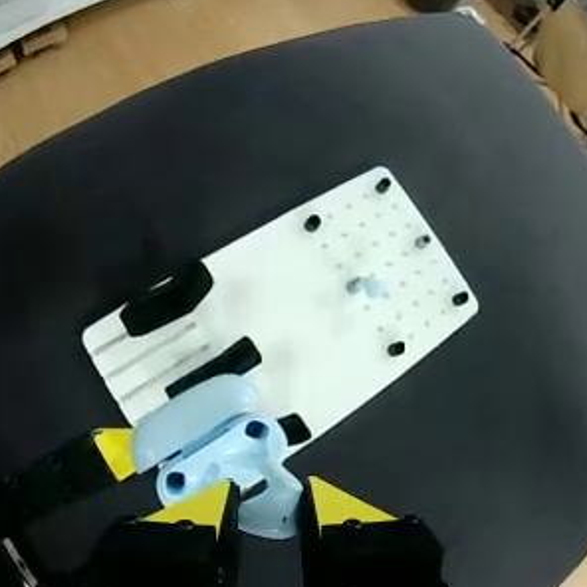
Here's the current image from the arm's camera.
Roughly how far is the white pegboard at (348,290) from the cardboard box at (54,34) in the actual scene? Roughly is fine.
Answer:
about 154 centimeters
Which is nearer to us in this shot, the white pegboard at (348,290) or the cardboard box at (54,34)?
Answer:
the white pegboard
